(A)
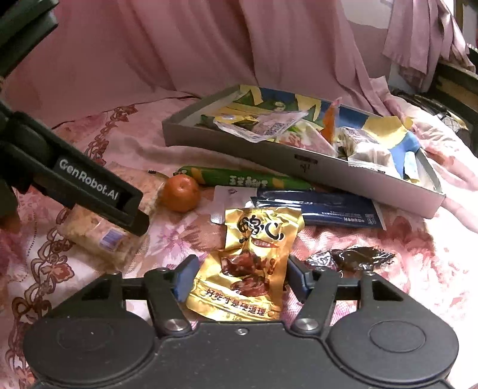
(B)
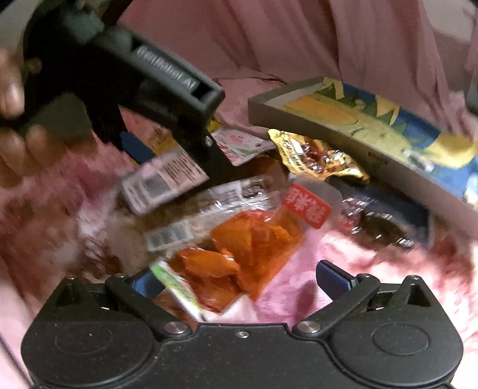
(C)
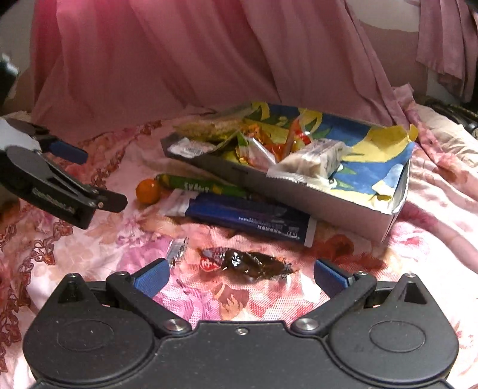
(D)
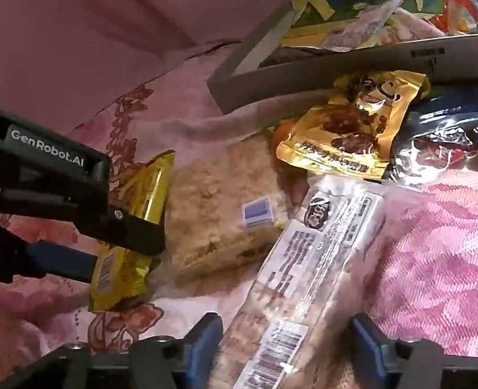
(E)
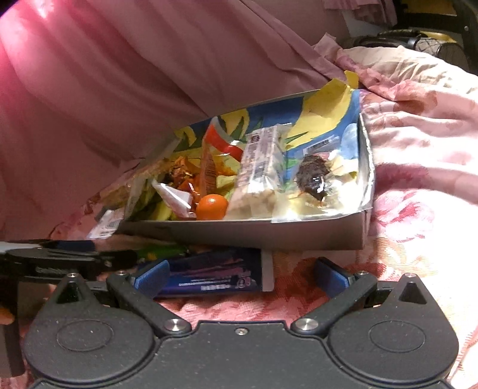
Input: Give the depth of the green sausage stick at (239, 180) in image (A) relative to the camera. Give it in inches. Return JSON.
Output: {"estimate_in": 8.6}
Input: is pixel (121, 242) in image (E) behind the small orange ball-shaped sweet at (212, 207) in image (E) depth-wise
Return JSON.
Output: {"estimate": true}
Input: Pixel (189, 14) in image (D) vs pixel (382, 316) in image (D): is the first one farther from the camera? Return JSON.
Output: {"estimate": true}
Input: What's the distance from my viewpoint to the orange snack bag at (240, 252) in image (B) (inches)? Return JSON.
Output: {"estimate_in": 5.3}
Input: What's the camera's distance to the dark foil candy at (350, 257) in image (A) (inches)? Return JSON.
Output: {"estimate_in": 6.7}
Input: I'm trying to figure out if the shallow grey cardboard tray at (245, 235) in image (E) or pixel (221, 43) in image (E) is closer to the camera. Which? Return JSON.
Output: {"estimate": "shallow grey cardboard tray at (245, 235) in image (E)"}
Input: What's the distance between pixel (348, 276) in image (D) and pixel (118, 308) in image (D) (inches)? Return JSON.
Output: {"estimate_in": 5.4}
